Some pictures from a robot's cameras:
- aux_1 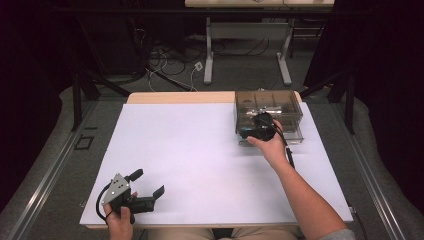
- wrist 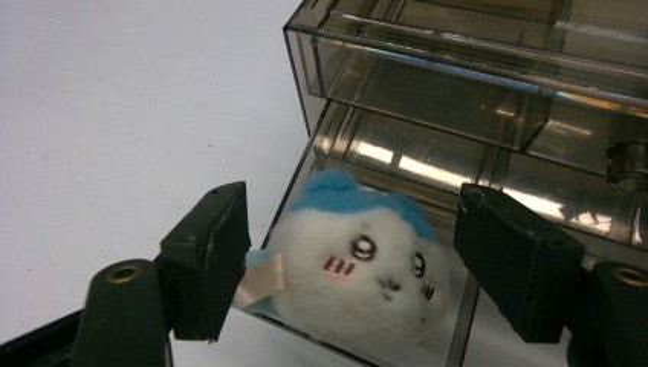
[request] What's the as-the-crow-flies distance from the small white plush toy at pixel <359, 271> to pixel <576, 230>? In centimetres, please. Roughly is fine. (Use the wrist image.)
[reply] 14 cm
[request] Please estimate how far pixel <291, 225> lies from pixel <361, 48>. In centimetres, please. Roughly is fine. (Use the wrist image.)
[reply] 6 cm
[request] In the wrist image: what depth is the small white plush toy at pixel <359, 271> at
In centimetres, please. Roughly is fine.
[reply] 8 cm
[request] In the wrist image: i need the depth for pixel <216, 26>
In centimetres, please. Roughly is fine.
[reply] 27 cm
